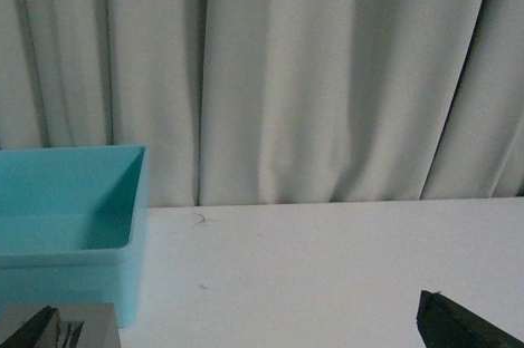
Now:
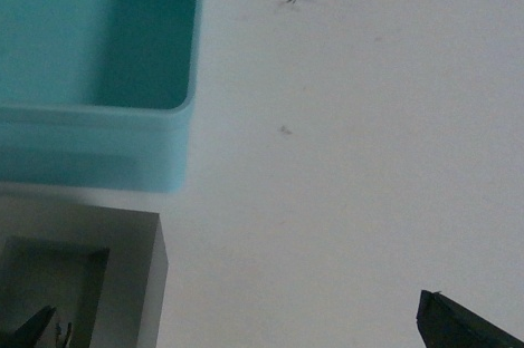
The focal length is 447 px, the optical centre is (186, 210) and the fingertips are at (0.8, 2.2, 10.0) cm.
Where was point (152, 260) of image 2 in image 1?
[108, 327]
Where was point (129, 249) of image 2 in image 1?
[95, 321]
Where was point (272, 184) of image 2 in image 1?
[196, 316]
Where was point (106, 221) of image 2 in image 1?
[82, 309]
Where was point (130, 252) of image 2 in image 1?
[95, 323]
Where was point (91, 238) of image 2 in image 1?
[72, 316]
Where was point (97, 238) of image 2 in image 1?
[76, 316]
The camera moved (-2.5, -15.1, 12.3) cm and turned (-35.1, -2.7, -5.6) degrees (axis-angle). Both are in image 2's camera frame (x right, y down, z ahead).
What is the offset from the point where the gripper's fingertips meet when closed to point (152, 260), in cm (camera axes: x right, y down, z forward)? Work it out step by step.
Same point in image 1: (108, 327)
Lens distortion: small
Without the rotation = (108, 327) rotated by (35.1, 2.7, 5.6) degrees = (130, 36)
Shift in y = 36 - 260 = -224 px
Pixels from centre = 36 - 210 = -174 px
Depth = (focal length * move down - pixels from centre * move ahead) / shift = (447 * (-15.1) - (-174) * 12.3) / (-224) = (-6749.7 - (-2140.2)) / (-224) = -4609.5 / (-224) = 20.6 cm
Right of the camera = (x - centre x) * depth / focal length = (152 - 186) * 20.6 / 447 = -1.6 cm
Down from the camera = (y - centre y) * depth / focal length = (260 - 210) * 20.6 / 447 = 2.3 cm
From the fingertips = (right, down, depth) - fingertips = (-1.6, 2.3, 20.6) - (0.8, 2.2, 10.0) = (-2.4, 0.1, 10.6) cm
Between the fingers? no
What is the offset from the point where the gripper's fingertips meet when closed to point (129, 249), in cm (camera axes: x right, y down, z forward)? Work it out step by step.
Same point in image 1: (95, 321)
Lens distortion: small
Without the rotation = (95, 321) rotated by (35.1, 2.7, 5.6) degrees = (117, 29)
Shift in y = 29 - 249 = -220 px
Pixels from centre = 29 - 210 = -181 px
Depth = (focal length * move down - pixels from centre * move ahead) / shift = (447 * (-15.1) - (-181) * 12.3) / (-220) = (-6749.7 - (-2226.3)) / (-220) = -4523.4 / (-220) = 20.6 cm
Right of the camera = (x - centre x) * depth / focal length = (129 - 186) * 20.6 / 447 = -2.6 cm
Down from the camera = (y - centre y) * depth / focal length = (249 - 210) * 20.6 / 447 = 1.8 cm
From the fingertips = (right, down, depth) - fingertips = (-2.6, 1.8, 20.6) - (0.8, 2.2, 10.0) = (-3.4, -0.4, 10.6) cm
Between the fingers? no
